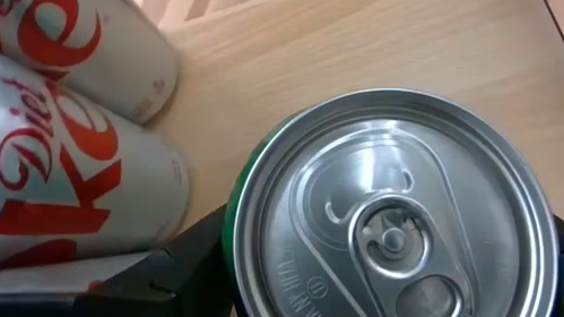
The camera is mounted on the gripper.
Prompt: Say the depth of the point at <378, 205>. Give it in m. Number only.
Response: 0.076

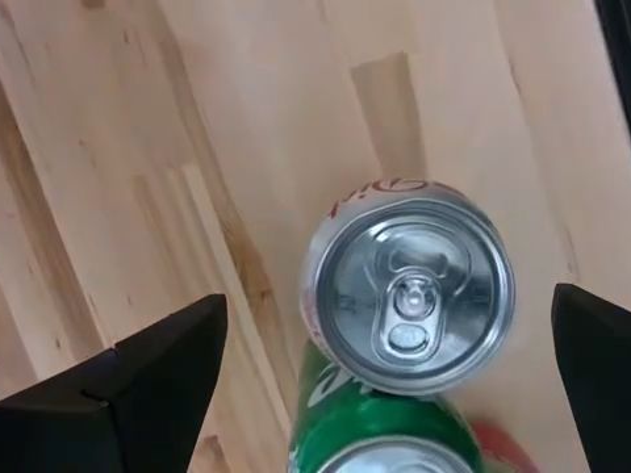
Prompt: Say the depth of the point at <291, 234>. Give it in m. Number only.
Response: 0.238

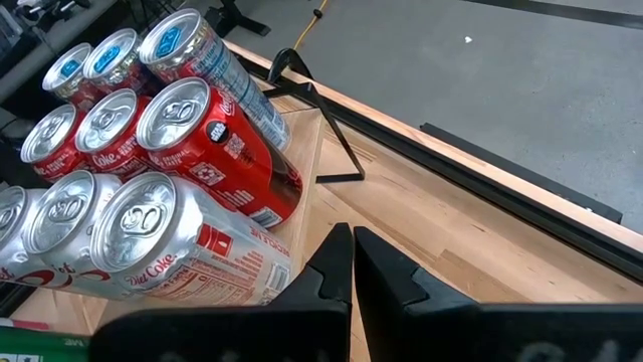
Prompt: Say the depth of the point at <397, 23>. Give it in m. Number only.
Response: 1.881

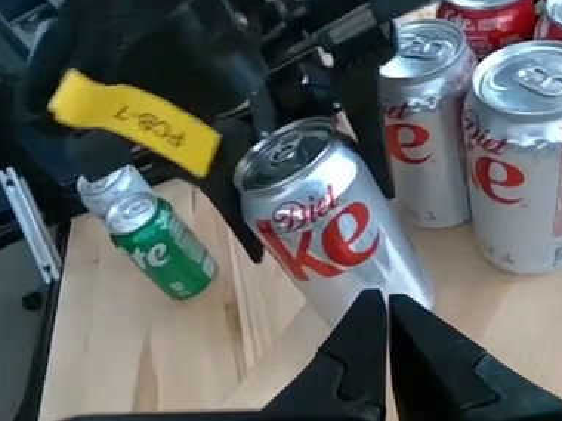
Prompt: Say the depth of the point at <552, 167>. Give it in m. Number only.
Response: 0.202

